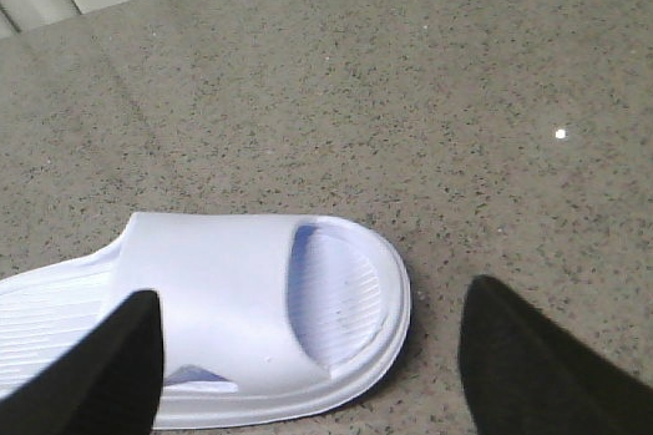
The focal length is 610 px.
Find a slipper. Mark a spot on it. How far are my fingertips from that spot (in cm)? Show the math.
Where the fingertips would meet: at (317, 327), depth ≈ 11.7 cm
Slipper: at (285, 308), depth ≈ 24.6 cm
Forward = object depth - fingertip depth = 24.6 - 11.7 = 12.9 cm
Right of the fingertips ≈ -1.2 cm
Down from the fingertips ≈ 2.7 cm
Straight-line distance = √(forward² + right² + down²) = √(12.9² + (-1.2)² + 2.7²) = 13.2 cm
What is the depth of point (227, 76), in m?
0.468
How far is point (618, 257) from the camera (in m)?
0.266
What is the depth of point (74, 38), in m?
0.603
